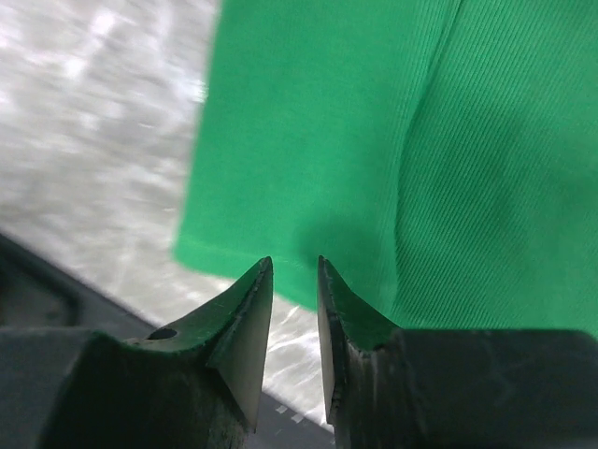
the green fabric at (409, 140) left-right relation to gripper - Right
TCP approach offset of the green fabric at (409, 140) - 42 millimetres
